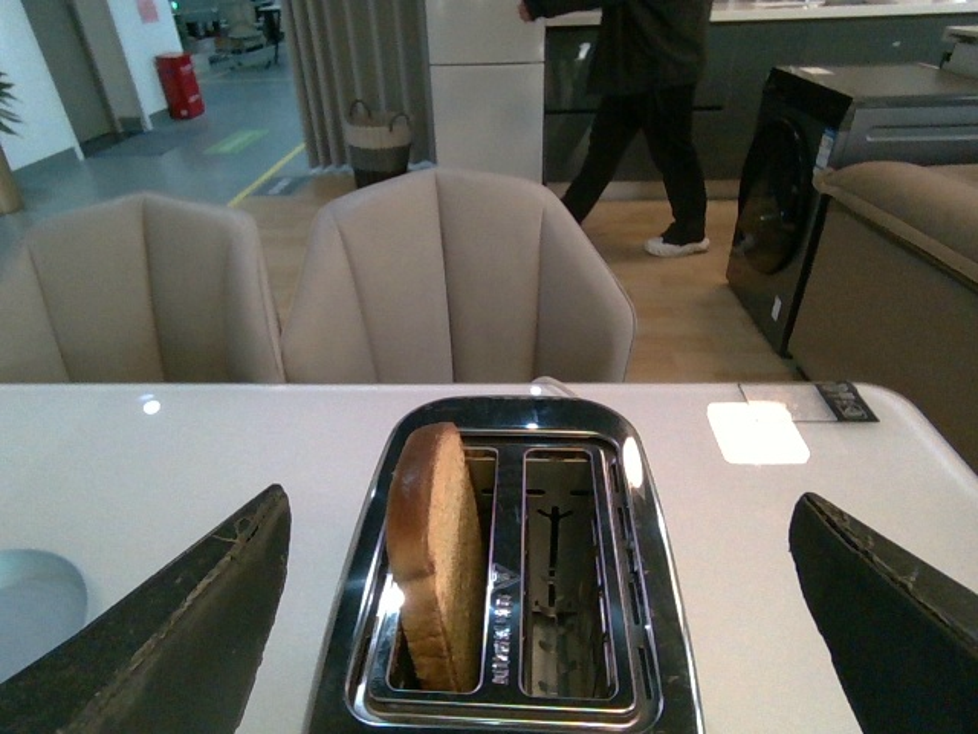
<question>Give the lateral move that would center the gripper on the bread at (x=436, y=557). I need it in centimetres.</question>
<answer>From here, 2.9 centimeters to the left.</answer>
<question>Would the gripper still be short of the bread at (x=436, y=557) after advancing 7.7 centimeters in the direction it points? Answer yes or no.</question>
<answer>Yes.</answer>
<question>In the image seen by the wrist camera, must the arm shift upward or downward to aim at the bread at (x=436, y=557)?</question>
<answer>Move the hand down.</answer>
